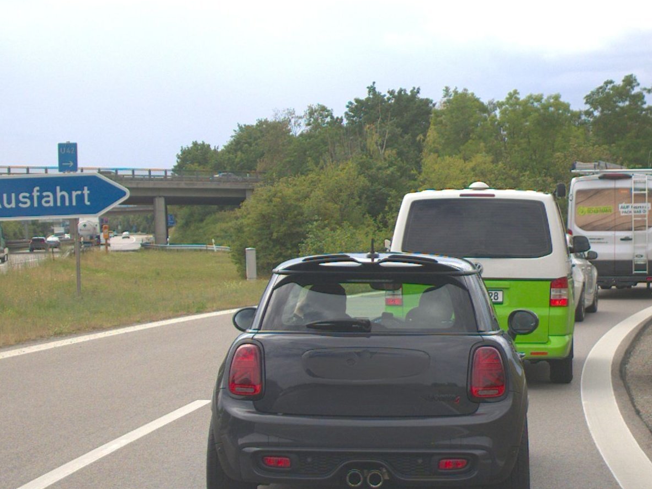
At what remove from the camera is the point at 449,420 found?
9.71m

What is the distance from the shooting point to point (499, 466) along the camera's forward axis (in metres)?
9.66

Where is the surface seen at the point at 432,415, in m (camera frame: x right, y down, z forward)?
(0.55, 0.87, 9.69)

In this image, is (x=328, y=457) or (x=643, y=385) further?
(x=643, y=385)

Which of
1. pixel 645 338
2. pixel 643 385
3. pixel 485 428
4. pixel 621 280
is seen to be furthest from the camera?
pixel 621 280

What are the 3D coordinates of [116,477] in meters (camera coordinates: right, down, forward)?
(-1.31, 1.44, 11.79)

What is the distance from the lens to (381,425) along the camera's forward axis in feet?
32.0

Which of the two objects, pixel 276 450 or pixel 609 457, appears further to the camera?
pixel 609 457

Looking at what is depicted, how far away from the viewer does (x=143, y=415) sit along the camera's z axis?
15.7 meters

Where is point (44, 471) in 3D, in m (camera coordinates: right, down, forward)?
(-1.81, 1.45, 12.22)

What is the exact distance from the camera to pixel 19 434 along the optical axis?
14.4 meters

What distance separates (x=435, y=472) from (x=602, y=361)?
40.0 feet

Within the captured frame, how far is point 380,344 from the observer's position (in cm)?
978

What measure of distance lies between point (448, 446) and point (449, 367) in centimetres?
40

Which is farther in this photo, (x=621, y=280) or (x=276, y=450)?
(x=621, y=280)

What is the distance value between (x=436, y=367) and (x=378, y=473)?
79 cm

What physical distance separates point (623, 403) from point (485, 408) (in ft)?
24.4

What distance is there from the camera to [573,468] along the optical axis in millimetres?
12311

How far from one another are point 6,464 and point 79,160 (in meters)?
29.3

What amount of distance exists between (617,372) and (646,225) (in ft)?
56.4

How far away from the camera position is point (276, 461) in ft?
32.0

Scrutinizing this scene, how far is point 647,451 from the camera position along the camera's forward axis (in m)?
13.3

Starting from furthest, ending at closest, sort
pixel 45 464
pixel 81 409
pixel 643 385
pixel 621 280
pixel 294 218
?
pixel 294 218, pixel 621 280, pixel 643 385, pixel 81 409, pixel 45 464
